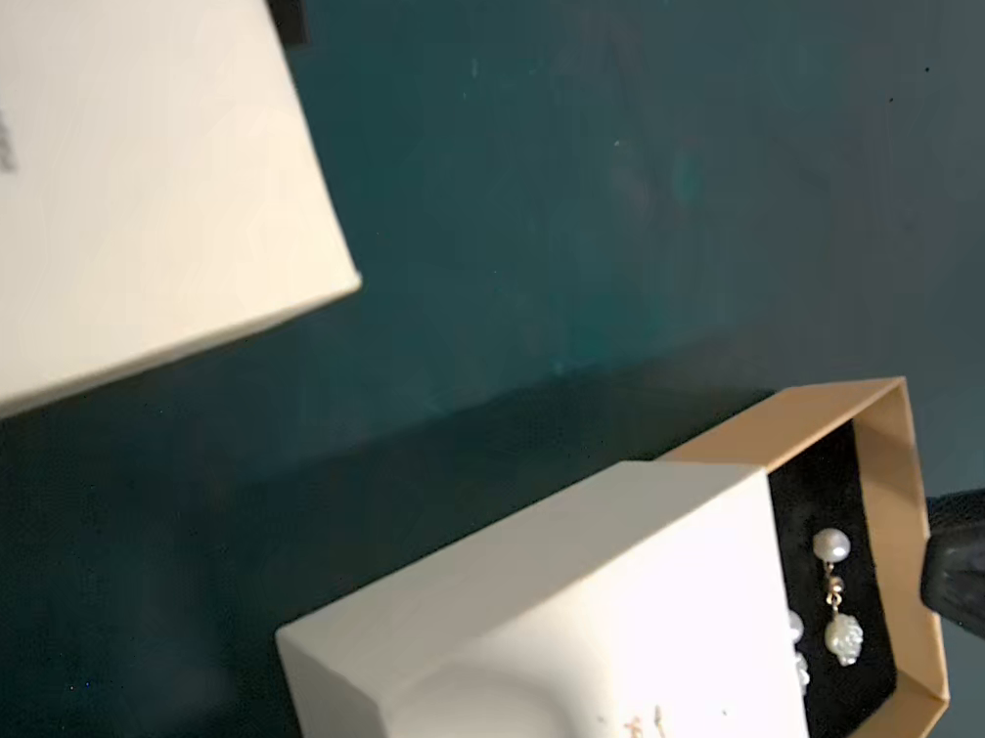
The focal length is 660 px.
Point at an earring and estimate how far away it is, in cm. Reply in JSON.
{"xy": [844, 637], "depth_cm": 16.7}
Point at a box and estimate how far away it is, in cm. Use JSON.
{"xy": [772, 434], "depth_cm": 15.4}
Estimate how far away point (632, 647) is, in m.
0.104
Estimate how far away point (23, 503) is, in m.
0.091
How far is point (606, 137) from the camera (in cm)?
15.2
